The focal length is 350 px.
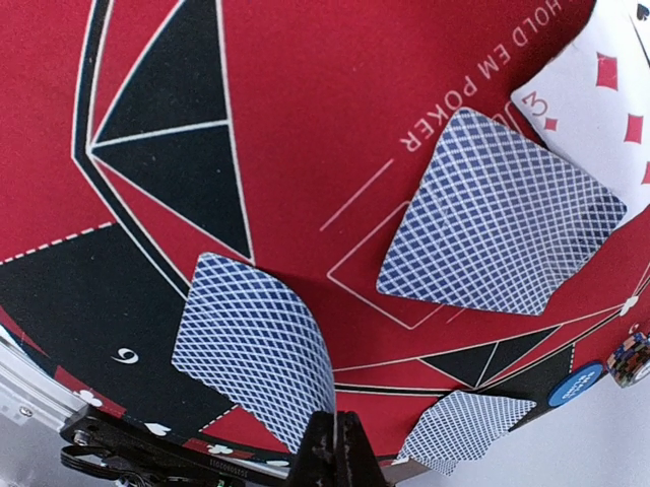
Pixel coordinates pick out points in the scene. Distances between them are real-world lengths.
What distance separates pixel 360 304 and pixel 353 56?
7.9cm

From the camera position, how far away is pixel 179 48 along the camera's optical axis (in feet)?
0.221

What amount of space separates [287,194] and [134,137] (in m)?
0.045

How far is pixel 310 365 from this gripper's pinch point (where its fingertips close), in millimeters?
21

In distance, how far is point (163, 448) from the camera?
0.165 metres

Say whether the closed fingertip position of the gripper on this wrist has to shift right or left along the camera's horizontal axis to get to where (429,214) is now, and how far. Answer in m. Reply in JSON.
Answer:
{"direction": "right", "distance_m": 0.027}

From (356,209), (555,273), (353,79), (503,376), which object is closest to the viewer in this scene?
(353,79)

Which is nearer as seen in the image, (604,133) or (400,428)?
(604,133)

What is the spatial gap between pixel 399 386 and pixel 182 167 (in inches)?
5.23

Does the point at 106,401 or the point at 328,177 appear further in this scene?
the point at 106,401

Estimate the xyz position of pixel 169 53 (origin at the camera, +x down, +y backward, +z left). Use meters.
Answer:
(-0.044, -0.067, 0.038)

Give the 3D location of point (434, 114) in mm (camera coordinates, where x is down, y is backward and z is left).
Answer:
(-33, -84, -27)

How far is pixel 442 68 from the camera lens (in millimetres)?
77

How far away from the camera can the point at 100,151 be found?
78 mm

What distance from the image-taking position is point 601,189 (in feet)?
0.314

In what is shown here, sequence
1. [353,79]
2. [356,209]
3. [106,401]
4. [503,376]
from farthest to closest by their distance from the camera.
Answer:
[503,376] → [106,401] → [356,209] → [353,79]

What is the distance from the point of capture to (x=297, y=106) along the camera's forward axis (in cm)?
7.9

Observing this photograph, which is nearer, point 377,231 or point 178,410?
point 377,231

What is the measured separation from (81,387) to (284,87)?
170 millimetres

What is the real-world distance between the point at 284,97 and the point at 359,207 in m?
0.037

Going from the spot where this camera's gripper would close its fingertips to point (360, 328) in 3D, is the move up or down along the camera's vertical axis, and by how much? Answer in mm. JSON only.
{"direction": "up", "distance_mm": 22}

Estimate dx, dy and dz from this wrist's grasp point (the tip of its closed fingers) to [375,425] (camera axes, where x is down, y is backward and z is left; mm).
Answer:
(49, -82, -24)

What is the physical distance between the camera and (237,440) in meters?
0.170

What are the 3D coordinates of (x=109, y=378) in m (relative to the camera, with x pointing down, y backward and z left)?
(0.065, -0.131, 0.104)

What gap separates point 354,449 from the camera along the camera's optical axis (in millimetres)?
69

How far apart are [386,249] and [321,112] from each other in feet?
0.154

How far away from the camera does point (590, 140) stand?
0.085 meters
